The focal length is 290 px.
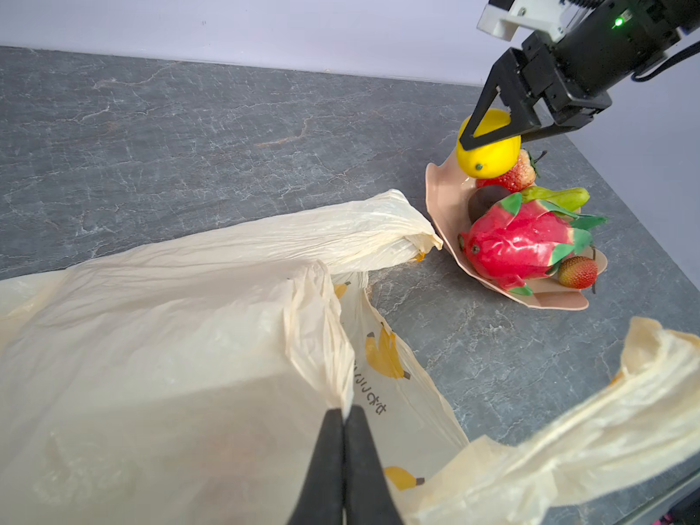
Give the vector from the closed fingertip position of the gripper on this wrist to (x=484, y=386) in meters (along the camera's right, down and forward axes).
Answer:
(0.156, 0.081, 0.247)

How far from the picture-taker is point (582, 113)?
10.68 inches

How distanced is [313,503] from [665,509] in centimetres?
47.9

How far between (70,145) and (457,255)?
1.609 ft

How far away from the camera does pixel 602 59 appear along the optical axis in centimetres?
23.9

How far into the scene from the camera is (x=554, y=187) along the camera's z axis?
577mm

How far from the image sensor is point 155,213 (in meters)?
0.33

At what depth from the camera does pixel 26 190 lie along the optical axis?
30.6 cm

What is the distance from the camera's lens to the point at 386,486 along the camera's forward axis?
0.07 m

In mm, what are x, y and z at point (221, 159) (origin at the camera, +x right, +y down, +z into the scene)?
(-178, -133, 398)

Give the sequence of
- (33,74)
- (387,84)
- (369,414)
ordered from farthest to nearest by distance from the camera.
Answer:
(387,84) > (33,74) > (369,414)

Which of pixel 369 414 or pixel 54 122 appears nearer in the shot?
pixel 369 414

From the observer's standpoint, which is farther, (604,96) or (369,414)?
(604,96)

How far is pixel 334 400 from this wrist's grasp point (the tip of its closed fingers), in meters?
0.01

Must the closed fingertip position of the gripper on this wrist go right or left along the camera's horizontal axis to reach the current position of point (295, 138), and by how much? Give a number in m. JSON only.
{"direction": "left", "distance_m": 0.082}

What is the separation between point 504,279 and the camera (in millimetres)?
357

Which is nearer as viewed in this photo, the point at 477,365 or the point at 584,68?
the point at 584,68

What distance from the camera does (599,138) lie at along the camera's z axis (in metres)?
0.67

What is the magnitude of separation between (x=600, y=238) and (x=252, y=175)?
1.944 feet

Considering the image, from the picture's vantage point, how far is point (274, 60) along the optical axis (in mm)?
545

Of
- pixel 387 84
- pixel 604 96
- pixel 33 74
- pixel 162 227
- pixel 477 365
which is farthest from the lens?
pixel 387 84

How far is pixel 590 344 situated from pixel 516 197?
22.7 centimetres

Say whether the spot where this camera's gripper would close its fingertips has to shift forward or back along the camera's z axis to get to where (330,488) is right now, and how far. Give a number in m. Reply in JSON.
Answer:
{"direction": "back", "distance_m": 0.030}

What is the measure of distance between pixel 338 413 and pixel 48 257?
0.36 metres

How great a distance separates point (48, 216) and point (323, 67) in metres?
0.50

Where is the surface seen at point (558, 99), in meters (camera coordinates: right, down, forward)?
(0.171, -0.126, 0.251)

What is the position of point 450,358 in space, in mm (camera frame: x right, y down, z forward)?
(115, 104, 347)
